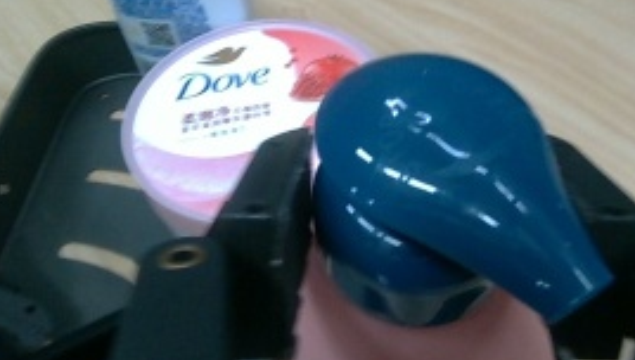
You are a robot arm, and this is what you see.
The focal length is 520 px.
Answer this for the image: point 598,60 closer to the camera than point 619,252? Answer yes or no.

No.

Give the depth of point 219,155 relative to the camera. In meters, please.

Approx. 0.172 m.

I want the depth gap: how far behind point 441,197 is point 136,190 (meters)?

Approx. 0.180 m.

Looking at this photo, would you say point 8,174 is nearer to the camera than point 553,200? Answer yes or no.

No.

